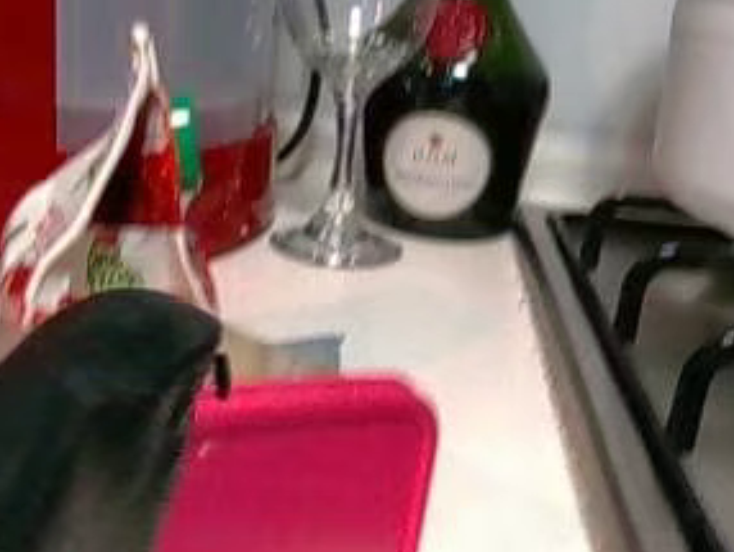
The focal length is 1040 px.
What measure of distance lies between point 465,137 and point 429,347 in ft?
0.52

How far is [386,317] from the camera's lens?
17.13 inches

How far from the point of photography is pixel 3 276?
0.30m

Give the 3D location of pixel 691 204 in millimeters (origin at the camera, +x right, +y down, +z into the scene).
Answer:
(142, -32, 446)

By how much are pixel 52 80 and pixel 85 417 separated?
38.1 cm

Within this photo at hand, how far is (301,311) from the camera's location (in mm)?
432

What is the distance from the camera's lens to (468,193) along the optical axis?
0.53 meters

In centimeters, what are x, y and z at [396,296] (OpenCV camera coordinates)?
(1.3, 0.8, 46.1)

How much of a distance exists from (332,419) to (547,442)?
0.15 meters

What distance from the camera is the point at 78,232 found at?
0.871ft

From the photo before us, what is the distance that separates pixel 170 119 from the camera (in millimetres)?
269

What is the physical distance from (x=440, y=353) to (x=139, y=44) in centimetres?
18.2

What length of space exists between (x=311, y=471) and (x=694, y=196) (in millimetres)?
304

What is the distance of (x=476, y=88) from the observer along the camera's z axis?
51.9 centimetres

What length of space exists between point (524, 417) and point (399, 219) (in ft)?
0.71

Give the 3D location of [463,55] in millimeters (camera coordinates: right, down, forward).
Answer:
(48, -111, 515)

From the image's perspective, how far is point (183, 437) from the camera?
0.09 m

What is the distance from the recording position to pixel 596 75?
624 mm
